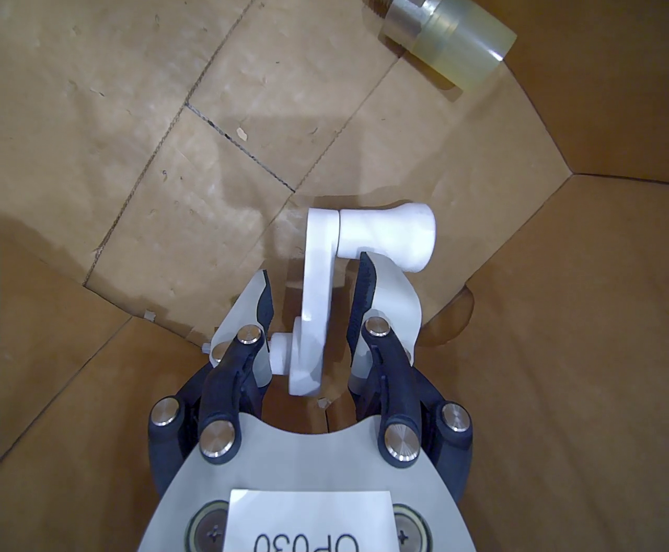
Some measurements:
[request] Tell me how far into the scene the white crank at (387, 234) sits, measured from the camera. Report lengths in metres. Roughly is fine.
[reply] 0.11 m
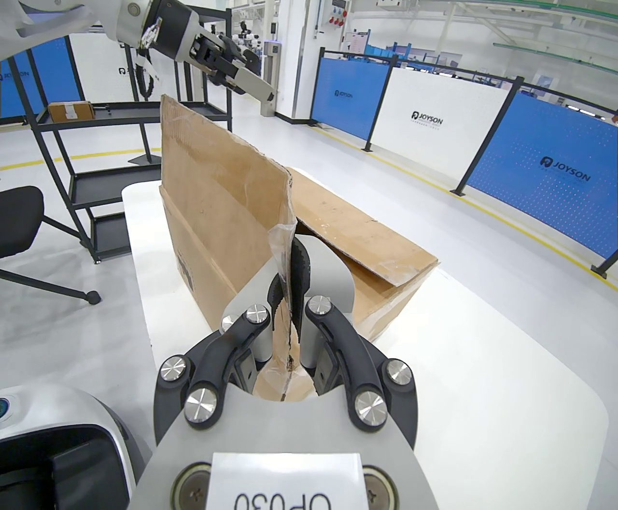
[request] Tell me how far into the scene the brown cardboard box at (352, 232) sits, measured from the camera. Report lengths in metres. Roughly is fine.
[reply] 0.30 m
